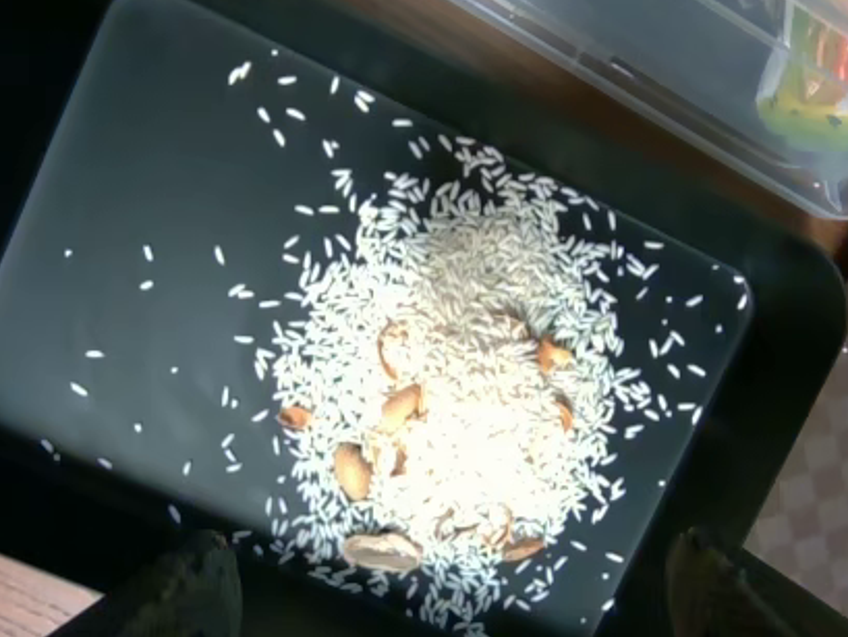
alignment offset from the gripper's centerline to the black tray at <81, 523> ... Left by 5 in, then down by 3 in.
